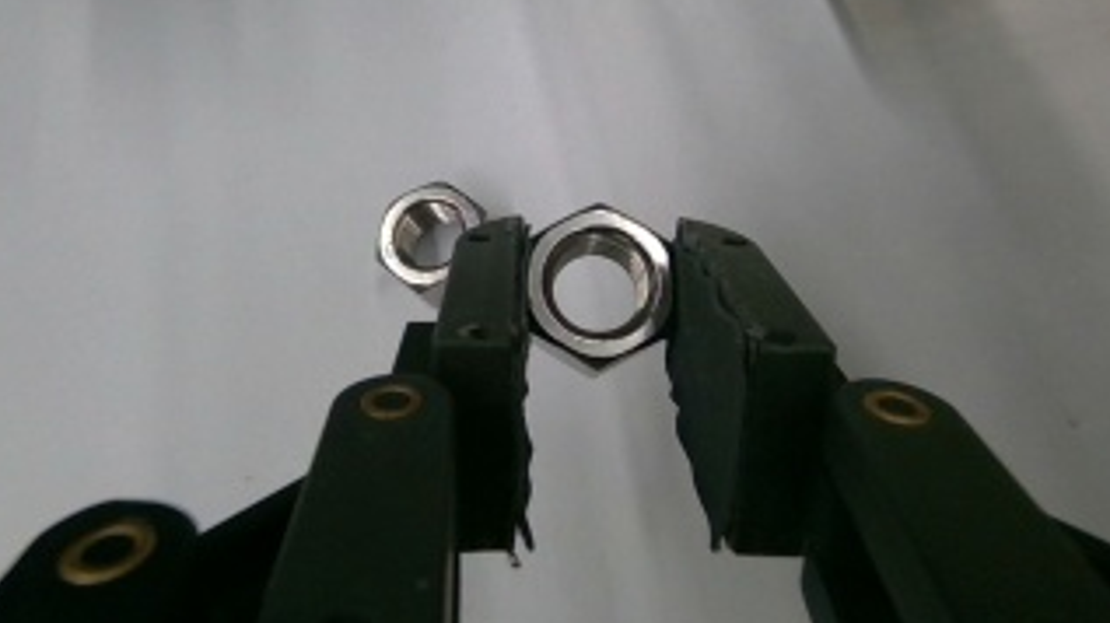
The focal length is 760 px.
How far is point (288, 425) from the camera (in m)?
0.155
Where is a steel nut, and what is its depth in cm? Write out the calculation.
Position in the image: (435, 208)
Edge pixels: (397, 274), (454, 186)
Span in pixels = sqrt((454 - 397)**2 + (274 - 186)**2) = 105 px
True span ~ 2.1 cm
Depth = focal length * true span / span in pixels = 760 * 2.1 / 105 = 15.2 cm
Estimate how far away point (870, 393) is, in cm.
6.8
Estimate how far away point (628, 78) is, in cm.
17.1
